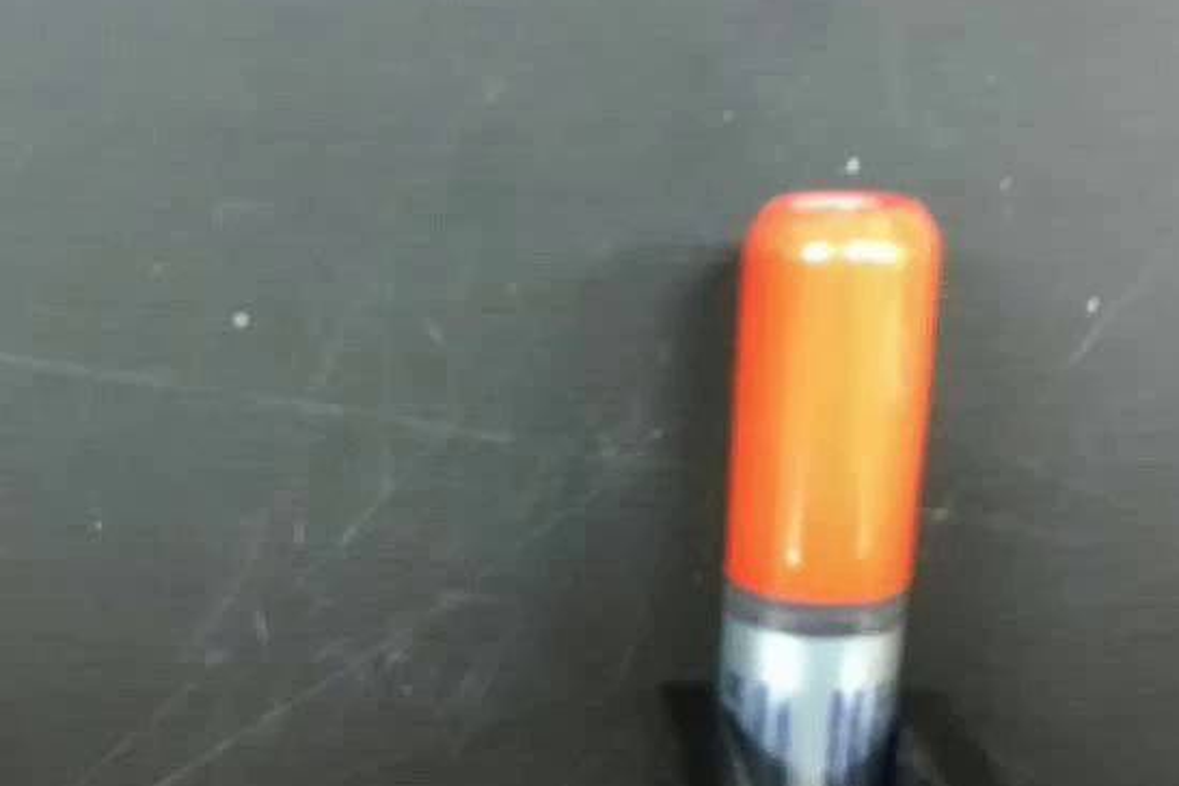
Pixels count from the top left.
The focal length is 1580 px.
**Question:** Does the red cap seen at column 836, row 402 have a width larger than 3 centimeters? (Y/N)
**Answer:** N

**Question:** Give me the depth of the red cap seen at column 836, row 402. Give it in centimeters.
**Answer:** 15

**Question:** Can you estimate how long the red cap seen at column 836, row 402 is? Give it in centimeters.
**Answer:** 4

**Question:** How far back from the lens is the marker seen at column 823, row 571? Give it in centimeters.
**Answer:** 15

